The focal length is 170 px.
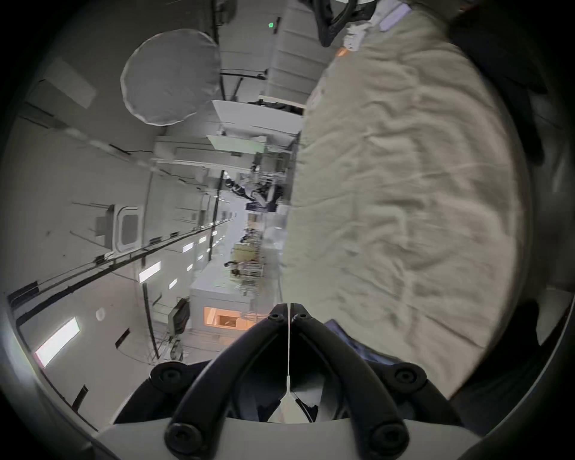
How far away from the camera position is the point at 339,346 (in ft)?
0.209

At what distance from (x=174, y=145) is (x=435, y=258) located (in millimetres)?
7546

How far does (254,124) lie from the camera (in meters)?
3.083

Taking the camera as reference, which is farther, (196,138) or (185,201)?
(185,201)

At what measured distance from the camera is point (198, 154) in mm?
5398

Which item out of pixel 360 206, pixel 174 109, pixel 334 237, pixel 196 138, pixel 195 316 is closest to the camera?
pixel 360 206

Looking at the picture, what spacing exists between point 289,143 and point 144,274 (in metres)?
5.143

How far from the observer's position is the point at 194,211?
7546 millimetres

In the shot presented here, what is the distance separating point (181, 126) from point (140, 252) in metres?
5.558

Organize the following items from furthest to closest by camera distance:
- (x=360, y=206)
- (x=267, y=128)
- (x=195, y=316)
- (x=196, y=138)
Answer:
(x=195, y=316) → (x=196, y=138) → (x=267, y=128) → (x=360, y=206)

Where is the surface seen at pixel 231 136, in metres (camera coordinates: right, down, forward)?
(-1.505, -2.510, 3.949)

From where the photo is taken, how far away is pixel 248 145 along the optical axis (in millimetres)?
3850

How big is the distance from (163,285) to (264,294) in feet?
16.920

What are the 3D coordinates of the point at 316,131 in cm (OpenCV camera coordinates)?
(15.2, -53.1, 81.0)

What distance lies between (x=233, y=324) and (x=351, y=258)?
26.116 ft

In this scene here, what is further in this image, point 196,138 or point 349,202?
point 196,138

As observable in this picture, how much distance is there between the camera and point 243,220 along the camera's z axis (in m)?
8.041

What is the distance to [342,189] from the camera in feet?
1.613

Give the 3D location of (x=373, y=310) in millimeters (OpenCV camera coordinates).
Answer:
(167, 157, 285)

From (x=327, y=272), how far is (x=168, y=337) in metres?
8.375

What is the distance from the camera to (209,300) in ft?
21.634

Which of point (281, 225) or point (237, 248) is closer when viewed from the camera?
point (281, 225)

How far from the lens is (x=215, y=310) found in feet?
21.675
